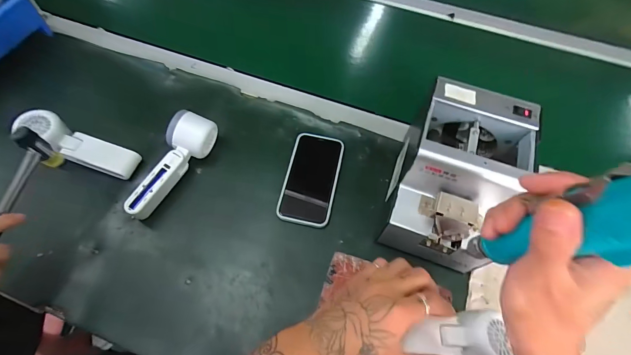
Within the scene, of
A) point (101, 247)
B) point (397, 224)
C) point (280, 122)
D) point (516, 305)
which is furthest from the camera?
point (280, 122)

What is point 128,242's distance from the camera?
0.45 meters

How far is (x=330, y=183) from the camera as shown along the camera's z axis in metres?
0.49

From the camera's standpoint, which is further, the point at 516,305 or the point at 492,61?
the point at 492,61

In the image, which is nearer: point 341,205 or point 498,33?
point 341,205

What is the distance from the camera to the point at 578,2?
886mm

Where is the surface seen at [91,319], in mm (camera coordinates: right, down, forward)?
(-275, 174, 403)

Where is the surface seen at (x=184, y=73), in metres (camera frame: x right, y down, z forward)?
(-0.230, -0.183, 0.584)

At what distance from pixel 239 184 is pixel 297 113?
15.5 cm

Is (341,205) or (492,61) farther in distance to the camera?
(492,61)

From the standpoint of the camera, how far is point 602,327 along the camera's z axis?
1.363 ft

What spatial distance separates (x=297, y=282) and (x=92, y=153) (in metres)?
0.35

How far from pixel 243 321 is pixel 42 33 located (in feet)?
2.14

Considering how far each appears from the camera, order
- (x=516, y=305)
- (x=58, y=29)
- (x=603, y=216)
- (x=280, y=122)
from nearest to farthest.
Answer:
1. (x=603, y=216)
2. (x=516, y=305)
3. (x=280, y=122)
4. (x=58, y=29)

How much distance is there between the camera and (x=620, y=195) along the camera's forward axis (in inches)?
7.01

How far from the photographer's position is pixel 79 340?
33.31 inches

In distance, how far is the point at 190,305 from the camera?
413 mm

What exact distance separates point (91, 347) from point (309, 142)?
33.65 inches

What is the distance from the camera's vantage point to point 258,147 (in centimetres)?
52.1

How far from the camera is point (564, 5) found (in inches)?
35.58

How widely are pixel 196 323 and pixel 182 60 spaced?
44.9 centimetres

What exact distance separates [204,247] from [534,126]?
426 millimetres

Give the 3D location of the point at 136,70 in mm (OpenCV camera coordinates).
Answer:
(-306, -183, 567)
